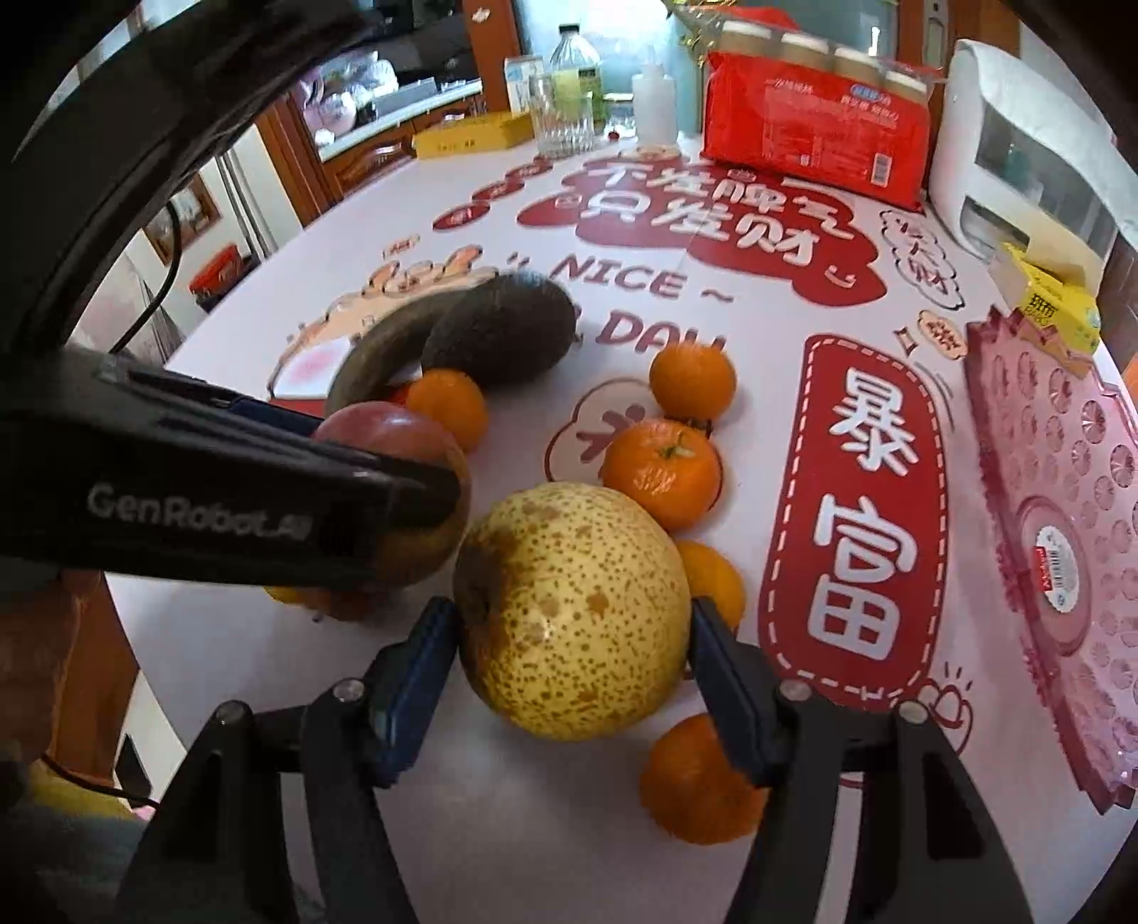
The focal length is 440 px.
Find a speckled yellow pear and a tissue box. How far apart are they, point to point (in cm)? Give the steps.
Speckled yellow pear: at (570, 585), depth: about 9.3 cm
Tissue box: at (499, 129), depth: about 46.1 cm
Gap across the image: about 54.9 cm
Depth gap = 46.1 - 9.3 = 36.8 cm
Straight-line distance = sqrt(gap across the image^2 + depth gap^2) = sqrt(54.9^2 + 36.8^2) = 66.1 cm
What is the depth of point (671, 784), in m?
0.102
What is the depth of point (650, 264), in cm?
27.4
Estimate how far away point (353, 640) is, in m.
0.165
